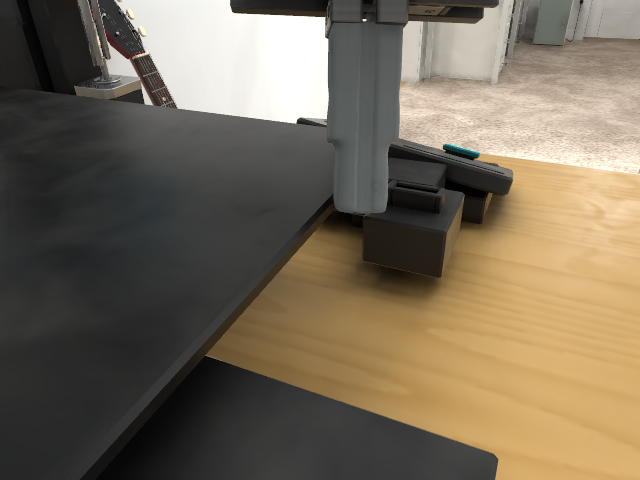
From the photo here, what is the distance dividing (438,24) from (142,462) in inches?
150.35

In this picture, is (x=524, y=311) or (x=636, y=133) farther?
(x=636, y=133)

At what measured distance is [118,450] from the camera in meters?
0.121

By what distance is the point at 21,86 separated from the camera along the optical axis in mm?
427

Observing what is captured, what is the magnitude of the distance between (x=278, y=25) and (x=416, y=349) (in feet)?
5.446

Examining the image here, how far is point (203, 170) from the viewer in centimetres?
24.8

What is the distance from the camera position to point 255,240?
0.625 feet

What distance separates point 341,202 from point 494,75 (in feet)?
11.943

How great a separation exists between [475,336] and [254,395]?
0.149 m

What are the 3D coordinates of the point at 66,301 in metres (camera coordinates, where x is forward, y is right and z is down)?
(0.162, -0.082, 0.020)

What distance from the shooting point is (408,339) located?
27.0 cm

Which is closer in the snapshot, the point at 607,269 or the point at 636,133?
the point at 607,269

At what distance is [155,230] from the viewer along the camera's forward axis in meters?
0.199

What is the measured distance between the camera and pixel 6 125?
0.316 metres

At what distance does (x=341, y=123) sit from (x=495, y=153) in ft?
7.945

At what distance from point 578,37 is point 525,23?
0.499 metres

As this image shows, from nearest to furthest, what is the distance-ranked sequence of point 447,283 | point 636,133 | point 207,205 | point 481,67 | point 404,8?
1. point 404,8
2. point 207,205
3. point 447,283
4. point 636,133
5. point 481,67

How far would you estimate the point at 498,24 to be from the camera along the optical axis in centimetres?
335.3

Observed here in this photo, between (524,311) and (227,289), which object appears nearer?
(227,289)

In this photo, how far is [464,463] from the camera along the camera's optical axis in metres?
0.144

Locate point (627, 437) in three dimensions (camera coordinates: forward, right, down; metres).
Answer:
(0.216, 0.133, 0.085)

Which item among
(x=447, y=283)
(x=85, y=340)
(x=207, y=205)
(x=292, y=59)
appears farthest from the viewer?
(x=292, y=59)

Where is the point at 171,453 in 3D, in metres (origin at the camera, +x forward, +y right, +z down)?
(0.150, -0.045, 0.064)
